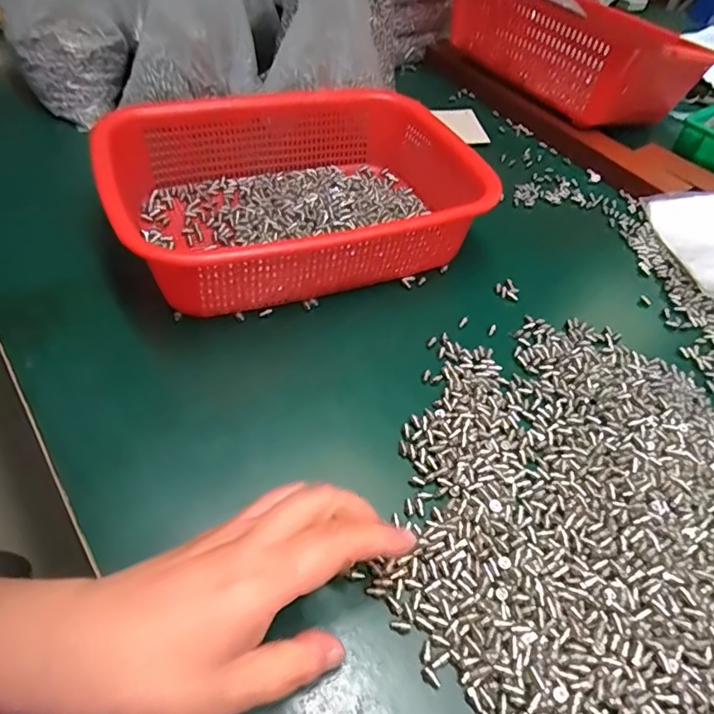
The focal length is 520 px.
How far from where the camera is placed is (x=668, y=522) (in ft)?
0.962

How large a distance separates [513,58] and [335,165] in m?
0.279

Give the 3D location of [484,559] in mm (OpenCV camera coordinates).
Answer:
(69, 109, 283)

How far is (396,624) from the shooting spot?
10.20 inches

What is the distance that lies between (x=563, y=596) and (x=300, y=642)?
13.9cm

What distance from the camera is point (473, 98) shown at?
0.669 m

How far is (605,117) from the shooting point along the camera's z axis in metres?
0.581

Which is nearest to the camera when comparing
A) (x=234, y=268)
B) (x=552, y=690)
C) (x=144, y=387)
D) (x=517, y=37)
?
(x=552, y=690)

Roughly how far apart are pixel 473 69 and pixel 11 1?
0.525m

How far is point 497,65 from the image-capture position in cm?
63.9

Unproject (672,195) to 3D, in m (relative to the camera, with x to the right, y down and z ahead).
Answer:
(0.311, -0.159, 0.517)

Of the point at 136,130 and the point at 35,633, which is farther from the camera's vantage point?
the point at 136,130

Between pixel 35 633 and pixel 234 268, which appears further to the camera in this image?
pixel 234 268

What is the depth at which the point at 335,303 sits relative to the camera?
411 millimetres

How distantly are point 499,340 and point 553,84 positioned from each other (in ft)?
1.229

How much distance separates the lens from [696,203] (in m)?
0.501

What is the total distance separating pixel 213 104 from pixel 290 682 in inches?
16.98

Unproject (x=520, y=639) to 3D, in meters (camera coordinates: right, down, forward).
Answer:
(0.079, 0.136, 0.253)

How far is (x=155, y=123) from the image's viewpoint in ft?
1.424

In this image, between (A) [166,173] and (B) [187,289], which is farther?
(A) [166,173]

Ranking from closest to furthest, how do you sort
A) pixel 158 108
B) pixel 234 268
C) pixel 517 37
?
pixel 234 268 → pixel 158 108 → pixel 517 37

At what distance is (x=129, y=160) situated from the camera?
424 millimetres

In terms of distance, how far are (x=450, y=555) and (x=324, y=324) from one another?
0.668 ft
